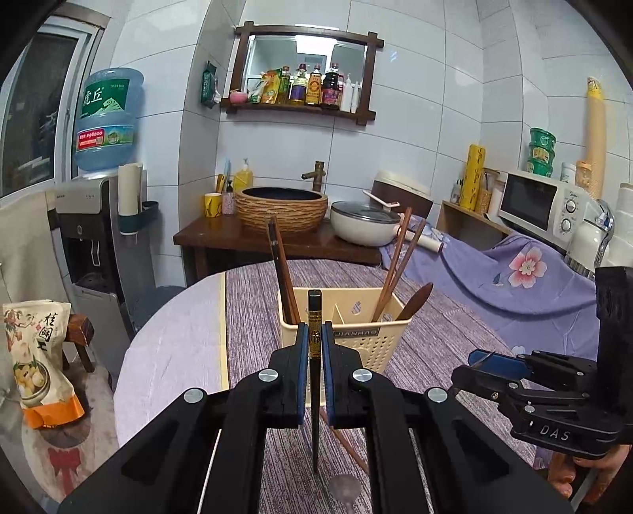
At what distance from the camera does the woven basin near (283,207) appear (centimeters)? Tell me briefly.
Roughly 81.6 cm from the viewpoint.
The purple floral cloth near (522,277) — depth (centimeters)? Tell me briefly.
Maybe 61.2 cm.
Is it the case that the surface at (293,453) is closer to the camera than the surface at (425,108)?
Yes.
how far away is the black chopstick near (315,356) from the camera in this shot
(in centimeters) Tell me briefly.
Depth: 11.4 cm.
